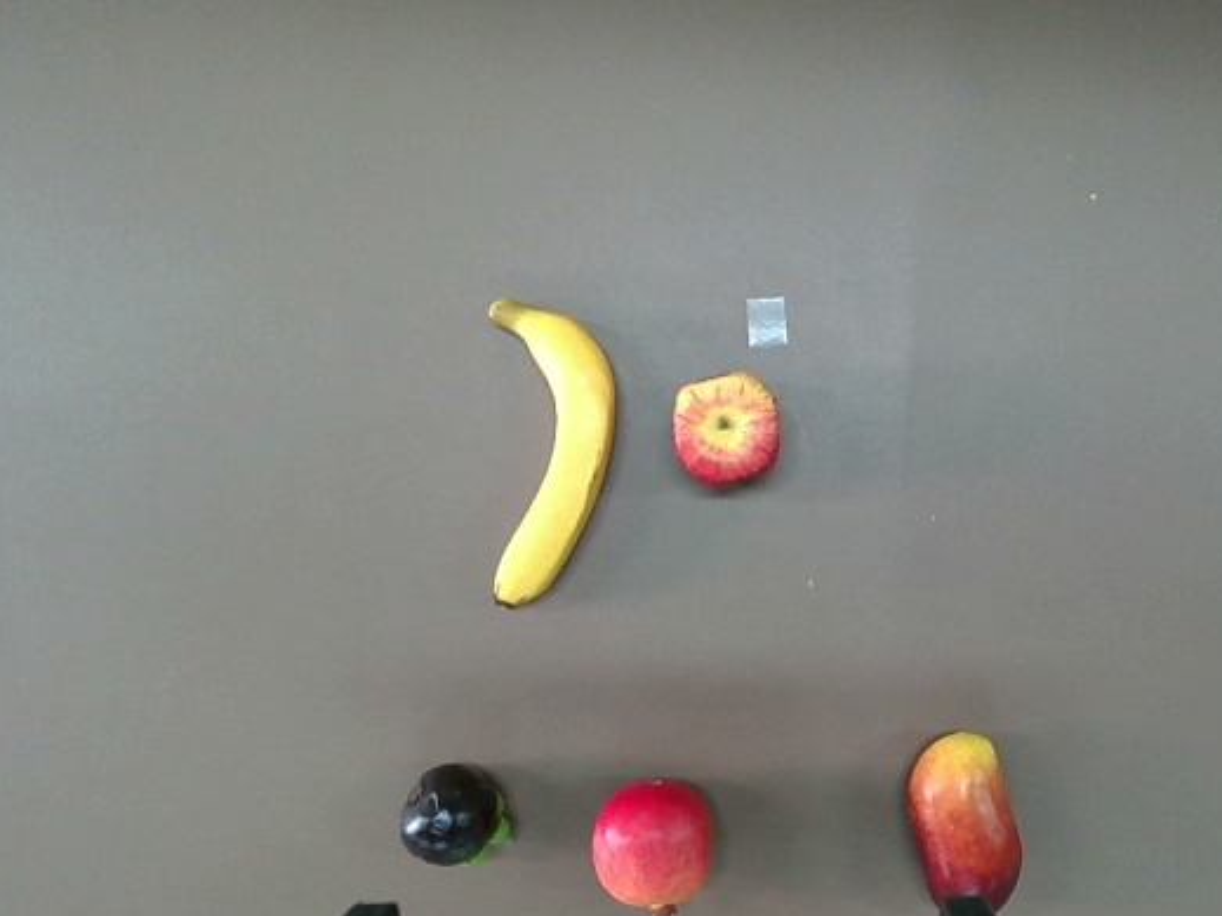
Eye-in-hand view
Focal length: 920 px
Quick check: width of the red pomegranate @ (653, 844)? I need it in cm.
7.6 cm.
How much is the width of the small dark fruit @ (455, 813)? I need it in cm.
6.5 cm.
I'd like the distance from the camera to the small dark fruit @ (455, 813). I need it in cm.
54.7 cm.
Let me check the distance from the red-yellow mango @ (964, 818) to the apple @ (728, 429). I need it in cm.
27.4 cm.
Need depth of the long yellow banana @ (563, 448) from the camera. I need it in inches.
21.7 in.
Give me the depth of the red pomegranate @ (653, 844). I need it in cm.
54.4 cm.
